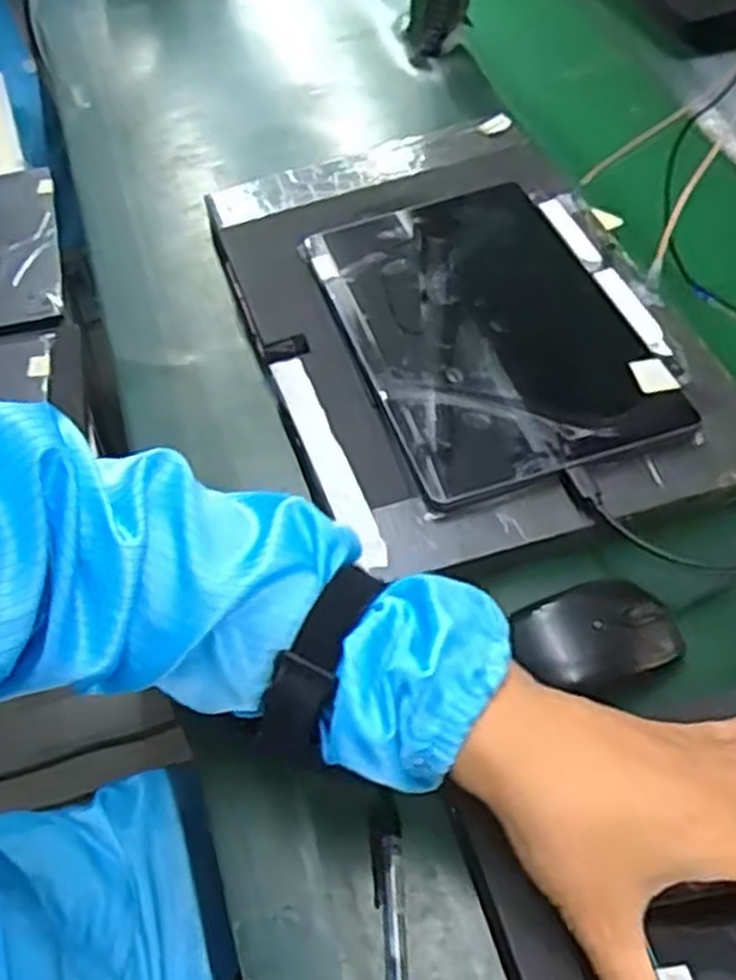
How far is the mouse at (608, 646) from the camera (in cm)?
44.7
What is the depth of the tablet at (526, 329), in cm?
56.0
